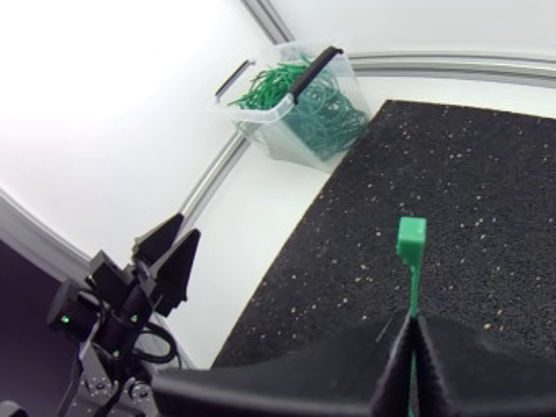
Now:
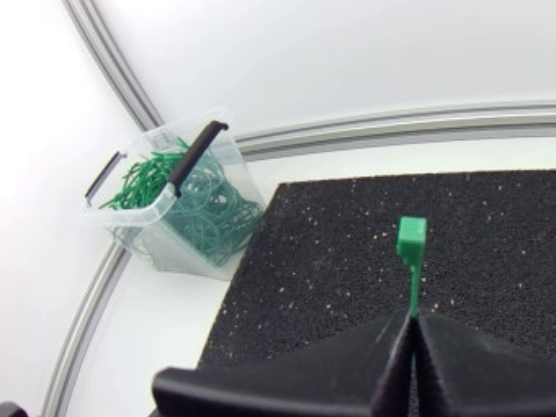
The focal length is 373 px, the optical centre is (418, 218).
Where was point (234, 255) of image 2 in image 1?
[338, 153]
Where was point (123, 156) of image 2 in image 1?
[252, 63]
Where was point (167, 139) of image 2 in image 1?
[294, 52]
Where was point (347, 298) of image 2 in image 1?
[417, 200]
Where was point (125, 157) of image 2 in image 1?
[253, 65]
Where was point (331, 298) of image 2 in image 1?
[405, 198]
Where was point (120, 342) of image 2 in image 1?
[229, 213]
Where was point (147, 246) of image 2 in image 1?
[266, 138]
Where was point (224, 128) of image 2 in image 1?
[340, 52]
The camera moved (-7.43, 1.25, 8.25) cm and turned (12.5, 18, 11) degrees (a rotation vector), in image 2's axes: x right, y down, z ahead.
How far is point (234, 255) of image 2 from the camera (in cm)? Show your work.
Same point in image 1: (338, 153)
Lens distortion: too large to triangulate
Depth by eye ≈ 46.9 cm
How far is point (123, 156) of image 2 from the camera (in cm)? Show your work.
Same point in image 1: (252, 63)
Lens distortion: too large to triangulate
Depth by eye ≈ 49.2 cm
